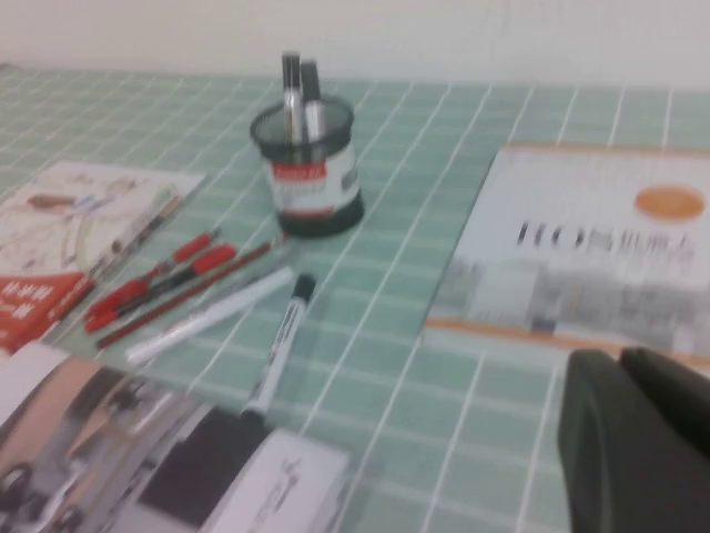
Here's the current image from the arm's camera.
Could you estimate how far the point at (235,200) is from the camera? Measured from the camera, the point at (235,200) is 67.6cm away.
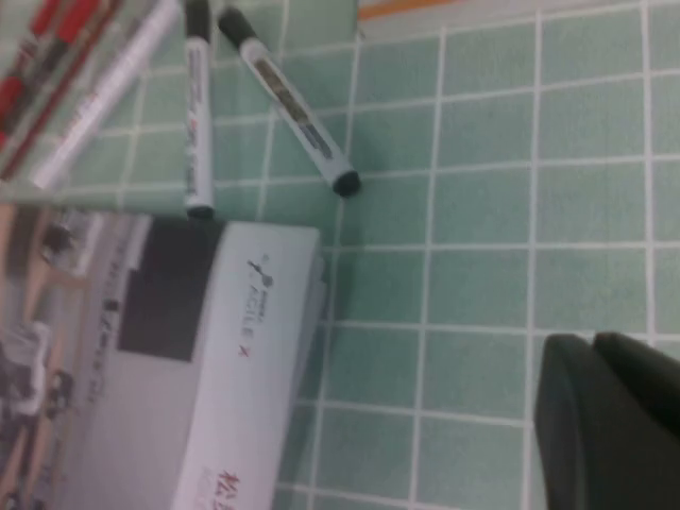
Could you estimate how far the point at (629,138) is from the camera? Measured from the camera, the point at (629,138) is 28.9cm away.
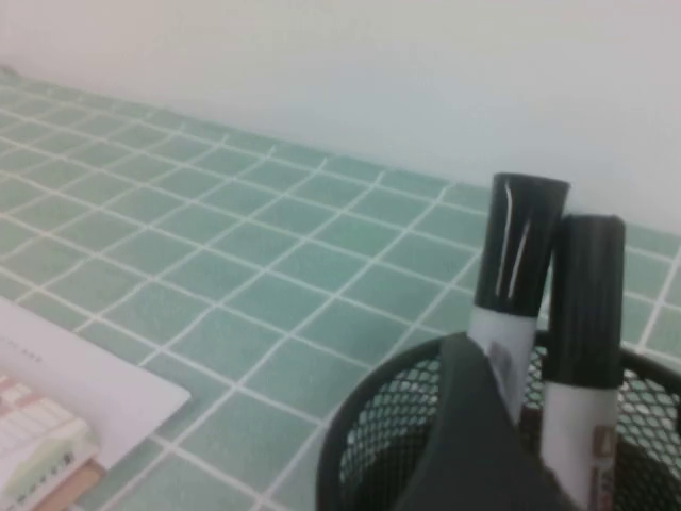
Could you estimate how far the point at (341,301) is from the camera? Measured from the camera, the point at (341,301) is 35.7cm away.
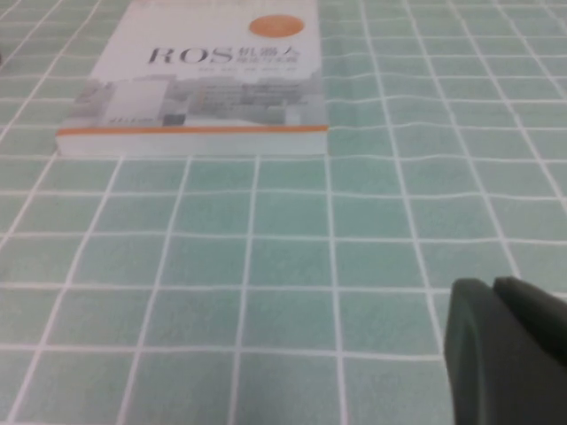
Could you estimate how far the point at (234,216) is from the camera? Measured from the camera, the point at (234,216) is 32.7cm away.
